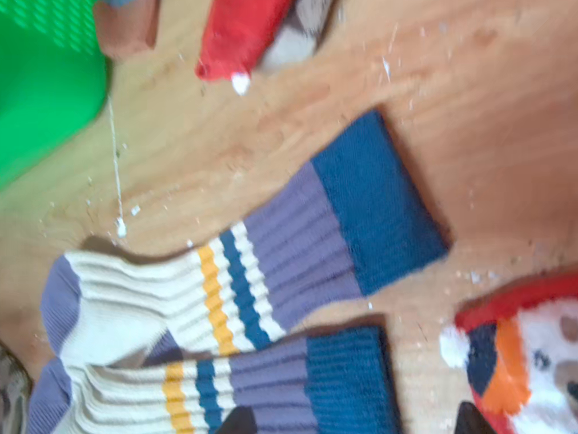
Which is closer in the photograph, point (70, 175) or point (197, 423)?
point (197, 423)

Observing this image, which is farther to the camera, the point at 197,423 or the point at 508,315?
the point at 197,423

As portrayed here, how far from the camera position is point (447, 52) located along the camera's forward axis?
16.3cm

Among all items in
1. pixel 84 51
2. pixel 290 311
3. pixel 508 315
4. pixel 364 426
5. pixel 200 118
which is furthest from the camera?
pixel 84 51

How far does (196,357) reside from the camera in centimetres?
25.6

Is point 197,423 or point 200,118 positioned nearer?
point 197,423

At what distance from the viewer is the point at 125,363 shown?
30.3 cm

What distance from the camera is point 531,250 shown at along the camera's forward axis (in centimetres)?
13.5

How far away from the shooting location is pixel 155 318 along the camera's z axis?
282 mm

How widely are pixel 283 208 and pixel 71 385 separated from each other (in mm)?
245

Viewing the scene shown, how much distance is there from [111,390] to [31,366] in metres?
0.145

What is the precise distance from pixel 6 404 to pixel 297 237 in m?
0.361

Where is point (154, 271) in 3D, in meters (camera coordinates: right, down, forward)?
(-0.087, 0.034, 0.280)

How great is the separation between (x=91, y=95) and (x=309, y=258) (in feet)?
0.805

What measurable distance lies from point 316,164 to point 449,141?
2.67 inches

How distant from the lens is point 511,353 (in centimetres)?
12.7

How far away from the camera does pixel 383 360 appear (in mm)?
170

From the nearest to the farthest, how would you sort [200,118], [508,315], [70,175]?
[508,315]
[200,118]
[70,175]

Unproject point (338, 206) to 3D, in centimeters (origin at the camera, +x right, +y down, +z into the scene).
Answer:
(2.5, -0.5, 18.8)

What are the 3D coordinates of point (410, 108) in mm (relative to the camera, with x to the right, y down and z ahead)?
(58, -48, 173)

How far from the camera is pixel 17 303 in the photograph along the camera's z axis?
433mm

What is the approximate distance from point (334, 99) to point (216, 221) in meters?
0.106

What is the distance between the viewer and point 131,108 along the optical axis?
33.0 cm
